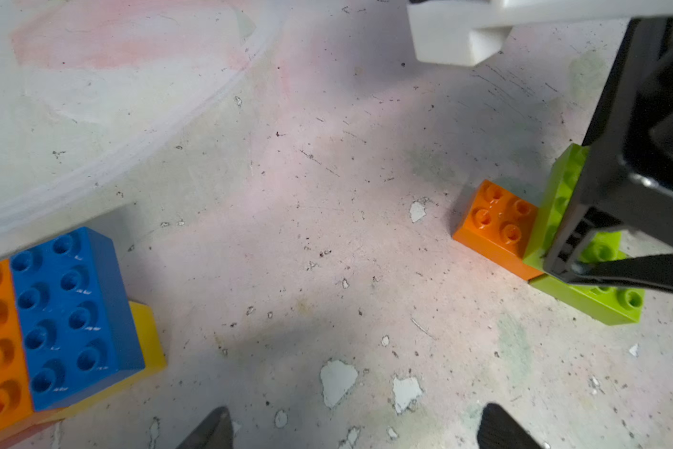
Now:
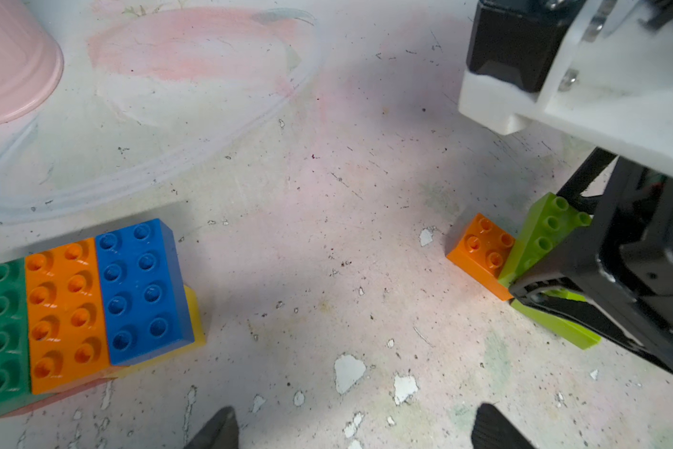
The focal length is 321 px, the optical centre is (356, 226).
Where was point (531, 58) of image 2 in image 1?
moved
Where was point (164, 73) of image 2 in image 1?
[100, 61]
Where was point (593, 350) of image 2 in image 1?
[632, 321]
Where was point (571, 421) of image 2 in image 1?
[611, 409]
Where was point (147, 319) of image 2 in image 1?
[75, 350]
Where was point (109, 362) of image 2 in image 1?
[32, 408]
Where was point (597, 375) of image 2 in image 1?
[637, 351]
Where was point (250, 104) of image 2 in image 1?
[201, 83]
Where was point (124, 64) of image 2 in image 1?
[53, 57]
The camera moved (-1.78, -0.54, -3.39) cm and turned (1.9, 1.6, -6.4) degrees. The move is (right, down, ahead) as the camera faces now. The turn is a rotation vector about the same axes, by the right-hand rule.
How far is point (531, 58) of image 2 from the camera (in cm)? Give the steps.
In image 1: it moved, so can't triangulate
Depth by eye ≈ 10.6 cm
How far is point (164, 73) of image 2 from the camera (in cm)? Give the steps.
In image 1: (100, 61)
Lens distortion: small, but non-square pixels can throw off triangulation
Depth by eye ≈ 25.2 cm
